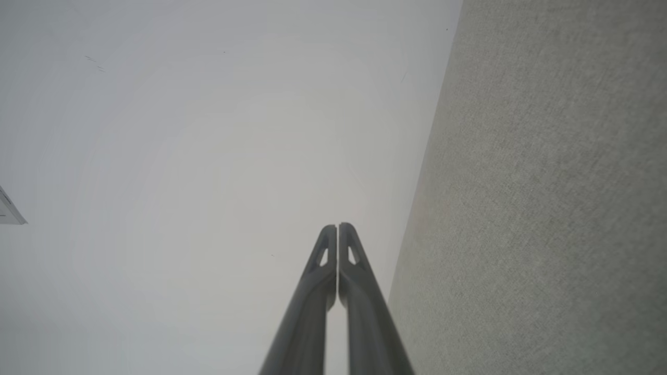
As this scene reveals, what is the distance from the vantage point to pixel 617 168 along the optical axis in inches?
4.60

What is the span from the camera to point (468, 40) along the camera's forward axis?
27.1 centimetres

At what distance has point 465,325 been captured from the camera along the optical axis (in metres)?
0.245

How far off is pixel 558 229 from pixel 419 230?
260 millimetres

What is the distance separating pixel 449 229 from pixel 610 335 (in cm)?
17.4

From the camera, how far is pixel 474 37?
0.845ft

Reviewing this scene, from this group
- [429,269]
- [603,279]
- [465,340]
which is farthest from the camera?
[429,269]

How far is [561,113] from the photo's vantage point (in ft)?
0.486

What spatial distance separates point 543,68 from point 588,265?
0.124 meters

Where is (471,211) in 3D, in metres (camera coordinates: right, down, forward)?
(0.133, 0.025, 0.243)

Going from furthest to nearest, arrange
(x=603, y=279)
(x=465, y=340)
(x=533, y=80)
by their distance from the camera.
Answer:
(x=465, y=340)
(x=533, y=80)
(x=603, y=279)

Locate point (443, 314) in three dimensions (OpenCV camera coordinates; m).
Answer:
(0.130, 0.153, 0.297)

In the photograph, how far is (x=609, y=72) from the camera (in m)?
0.120

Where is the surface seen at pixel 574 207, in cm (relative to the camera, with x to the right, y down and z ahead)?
(13.6, 1.2, 13.9)

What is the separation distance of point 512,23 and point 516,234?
6.49 inches

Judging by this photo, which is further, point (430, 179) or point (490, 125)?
point (430, 179)

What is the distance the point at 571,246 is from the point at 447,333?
0.638ft

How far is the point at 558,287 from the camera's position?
14.7 cm

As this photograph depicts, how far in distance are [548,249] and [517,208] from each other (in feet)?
0.116

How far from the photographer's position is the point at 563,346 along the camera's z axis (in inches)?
5.64

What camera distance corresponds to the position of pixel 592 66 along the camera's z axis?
0.425 feet

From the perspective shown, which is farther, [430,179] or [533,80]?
[430,179]

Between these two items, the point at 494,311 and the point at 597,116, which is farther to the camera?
the point at 494,311
